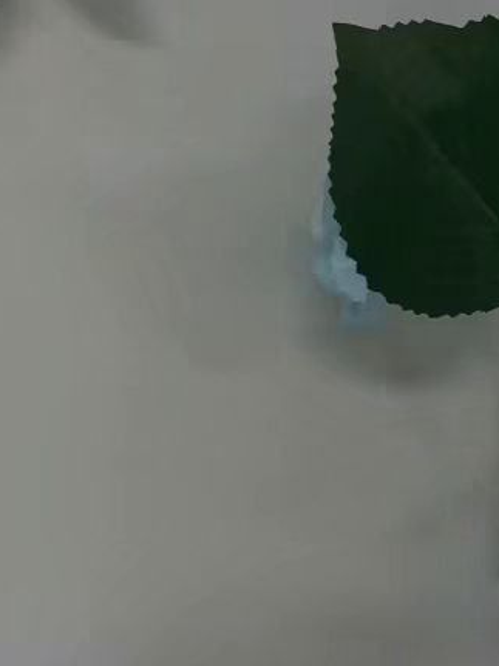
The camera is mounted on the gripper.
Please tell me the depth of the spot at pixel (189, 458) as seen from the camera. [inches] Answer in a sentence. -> From the lens, the spot at pixel (189, 458) is about 10.4 in away.
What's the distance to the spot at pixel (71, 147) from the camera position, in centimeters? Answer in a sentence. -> In this image, the depth of the spot at pixel (71, 147) is roughly 25.8 cm.
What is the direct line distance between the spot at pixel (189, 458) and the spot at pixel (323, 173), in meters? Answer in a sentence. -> The actual distance between the spot at pixel (189, 458) and the spot at pixel (323, 173) is close to 0.140 m.
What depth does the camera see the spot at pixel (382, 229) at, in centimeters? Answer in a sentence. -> The distance from the camera to the spot at pixel (382, 229) is 19.6 cm.
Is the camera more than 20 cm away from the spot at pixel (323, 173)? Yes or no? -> yes
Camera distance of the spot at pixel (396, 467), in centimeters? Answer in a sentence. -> Seen from the camera, the spot at pixel (396, 467) lies at a depth of 27.8 cm.
